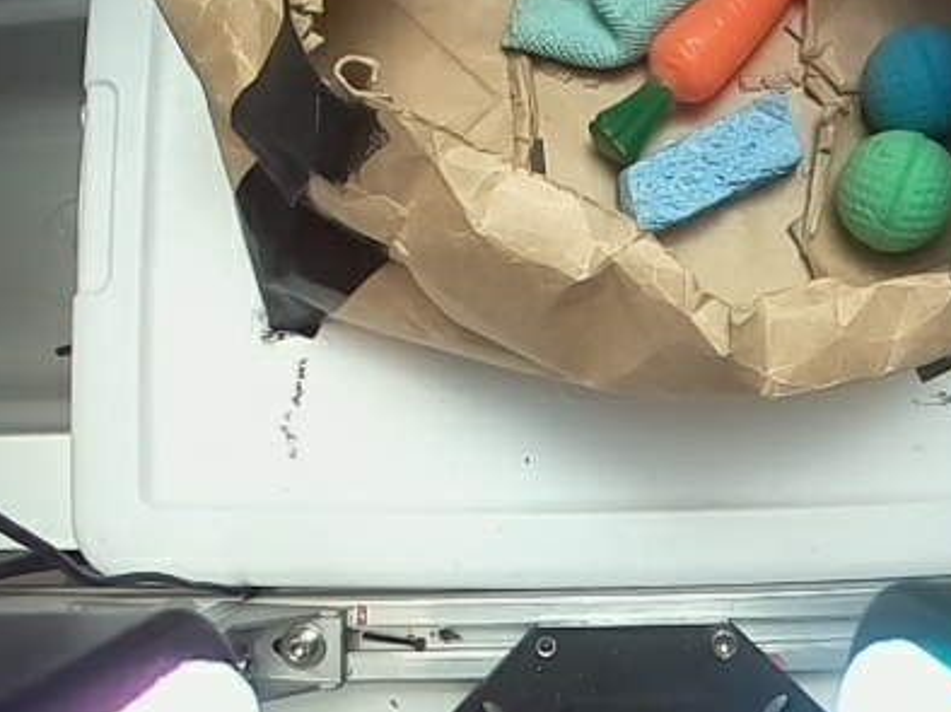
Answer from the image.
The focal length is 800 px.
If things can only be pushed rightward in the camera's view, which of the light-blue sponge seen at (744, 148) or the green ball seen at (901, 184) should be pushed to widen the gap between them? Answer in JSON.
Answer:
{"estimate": "the green ball"}
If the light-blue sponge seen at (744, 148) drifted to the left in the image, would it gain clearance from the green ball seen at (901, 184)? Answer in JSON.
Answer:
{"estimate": "yes"}
